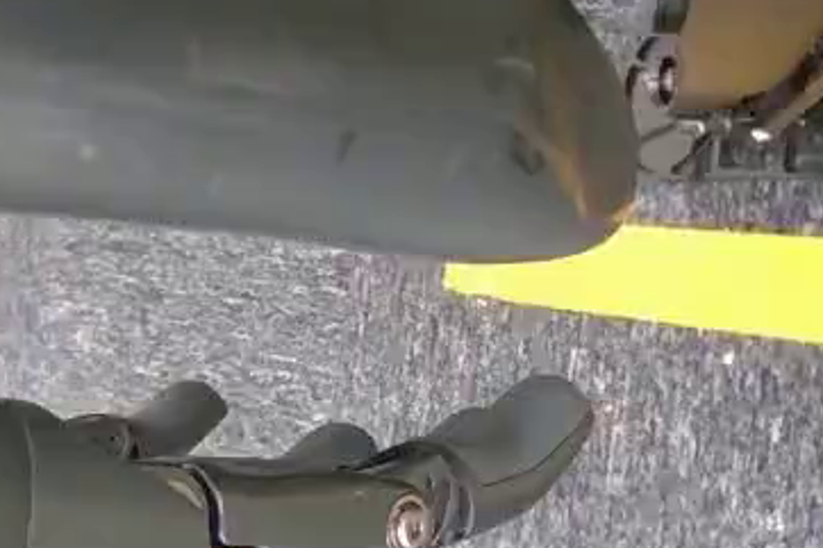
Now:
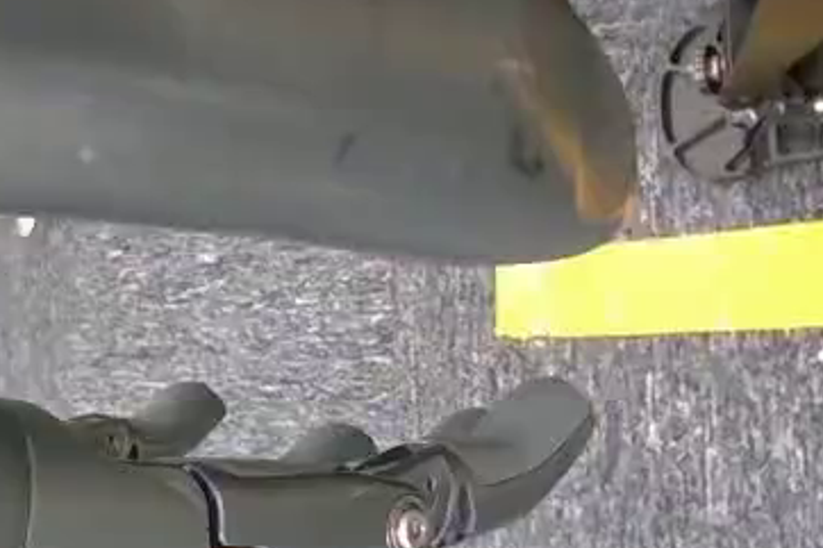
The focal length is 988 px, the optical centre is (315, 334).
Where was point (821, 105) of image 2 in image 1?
[761, 135]
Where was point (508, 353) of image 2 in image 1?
[452, 307]
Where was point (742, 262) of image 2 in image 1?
[673, 260]
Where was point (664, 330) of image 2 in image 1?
[595, 311]
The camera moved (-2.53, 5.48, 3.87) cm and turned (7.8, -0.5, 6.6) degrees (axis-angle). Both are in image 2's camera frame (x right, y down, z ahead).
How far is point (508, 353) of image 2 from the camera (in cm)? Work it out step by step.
Match in image 1: (452, 307)
Lens distortion: small
With the camera's turn undone = (452, 307) rotated by (-7.8, 0.5, -6.6) degrees = (465, 425)
Disparity in y = 425 − 353 = 72 px
Pixels from centre = 425 − 334 = 91 px
Depth = (focal length × move down − pixels from centre × move ahead) / disparity = (988 × 5.48 − 91 × 3.87) / 72 = (5414.24 − 352.17) / 72 = 5062.07 / 72 = 70.3 cm
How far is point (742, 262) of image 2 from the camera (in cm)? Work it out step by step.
Match in image 1: (673, 260)
Lens distortion: small
With the camera's turn undone = (673, 260) rotated by (-7.8, 0.5, -6.6) degrees = (678, 353)
Disparity in y = 353 − 262 = 91 px
Pixels from centre = 353 − 334 = 19 px
Depth = (focal length × move down − pixels from centre × move ahead) / disparity = (988 × 5.48 − 19 × 3.87) / 91 = (5414.24 − 73.53) / 91 = 5340.71 / 91 = 58.7 cm
